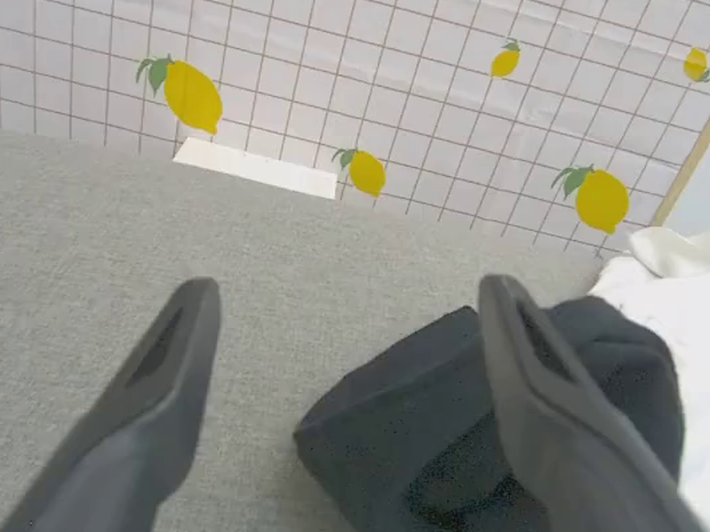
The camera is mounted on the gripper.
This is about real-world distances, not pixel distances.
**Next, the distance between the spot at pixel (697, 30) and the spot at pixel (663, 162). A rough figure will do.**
178 mm

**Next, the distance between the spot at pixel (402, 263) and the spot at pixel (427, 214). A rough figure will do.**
612 mm

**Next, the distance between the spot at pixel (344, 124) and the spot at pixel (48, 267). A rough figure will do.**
658 mm

